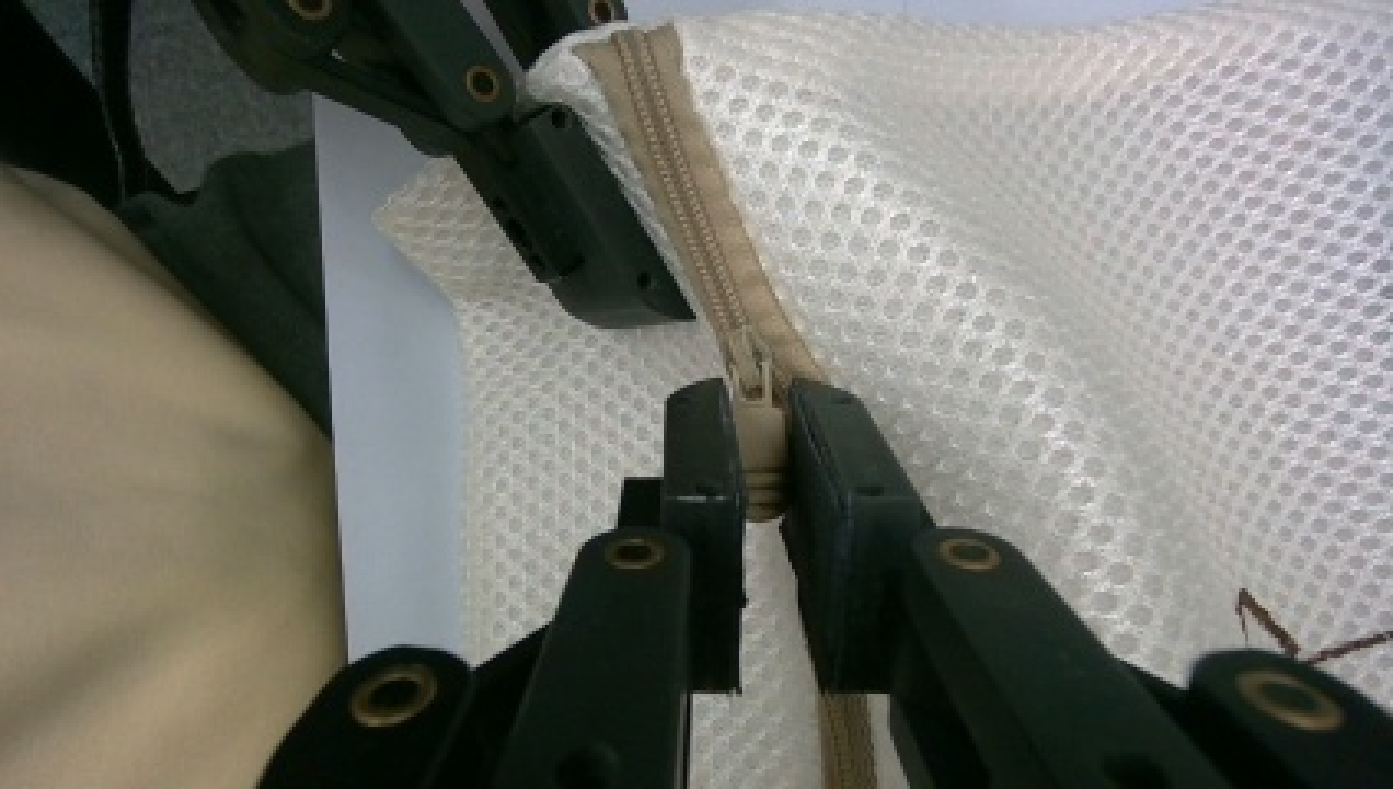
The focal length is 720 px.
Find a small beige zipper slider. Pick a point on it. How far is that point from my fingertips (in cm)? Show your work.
Where the fingertips would meet: at (751, 435), depth ≈ 11.2 cm
Small beige zipper slider: at (760, 422), depth ≈ 9.2 cm
Forward = object depth - fingertip depth = 9.2 - 11.2 = -2.0 cm
Right of the fingertips ≈ 0.0 cm
Down from the fingertips ≈ -0.3 cm
Straight-line distance = sqrt(forward^2 + right^2 + down^2) = sqrt((-2.0)^2 + 0.0^2 + (-0.3)^2) = 2.0 cm
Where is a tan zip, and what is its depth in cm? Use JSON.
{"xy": [635, 60], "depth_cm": 9.6}
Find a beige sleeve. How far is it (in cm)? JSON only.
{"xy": [172, 609], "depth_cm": 17.0}
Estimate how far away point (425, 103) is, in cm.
11.9
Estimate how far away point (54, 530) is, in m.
0.165
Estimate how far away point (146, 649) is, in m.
0.165
